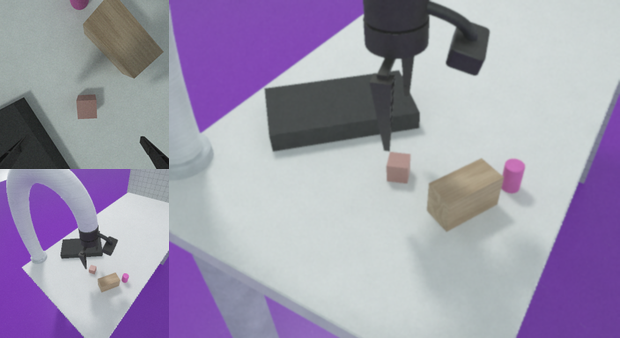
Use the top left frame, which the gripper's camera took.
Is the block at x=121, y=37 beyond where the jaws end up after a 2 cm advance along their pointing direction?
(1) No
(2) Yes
2

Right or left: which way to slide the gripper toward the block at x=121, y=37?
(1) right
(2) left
1

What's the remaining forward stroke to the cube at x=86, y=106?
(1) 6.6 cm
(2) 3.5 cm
1

